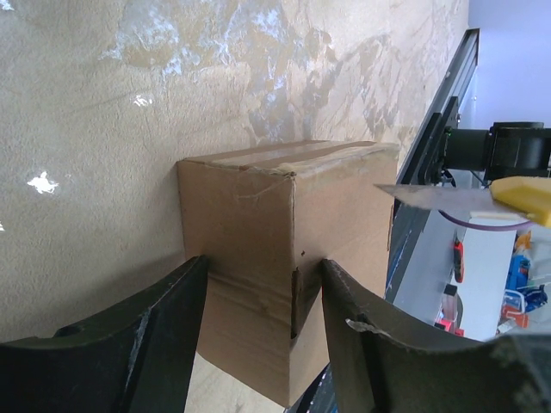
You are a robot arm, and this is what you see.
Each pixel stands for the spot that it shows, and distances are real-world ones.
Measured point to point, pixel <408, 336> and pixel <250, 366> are 9.7 centimetres apart.
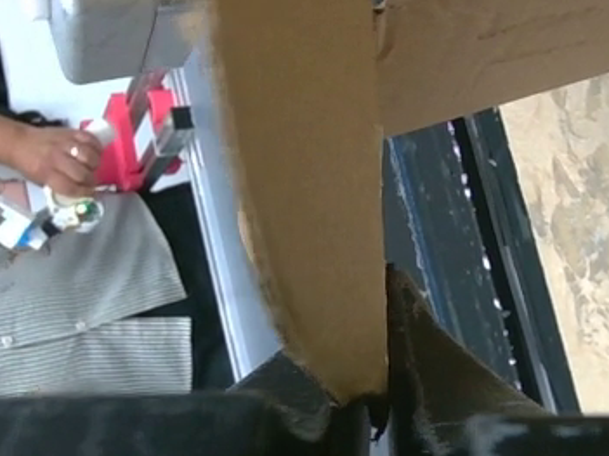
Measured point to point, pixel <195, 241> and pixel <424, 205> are 70.7 centimetres apart.
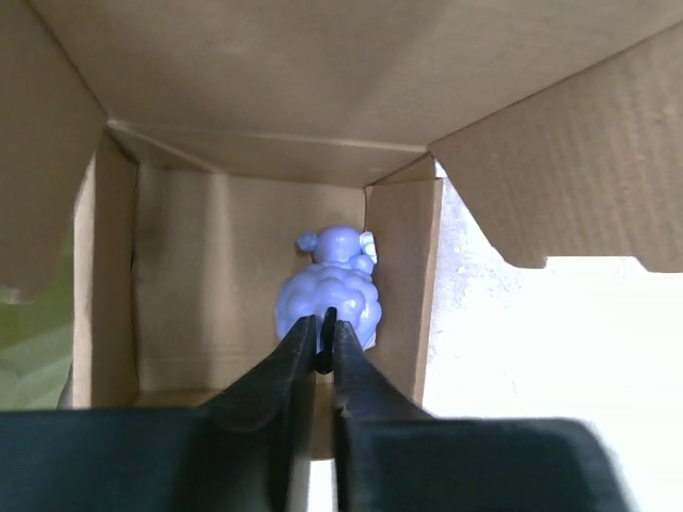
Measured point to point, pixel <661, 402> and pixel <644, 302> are 5.1 centimetres apart.
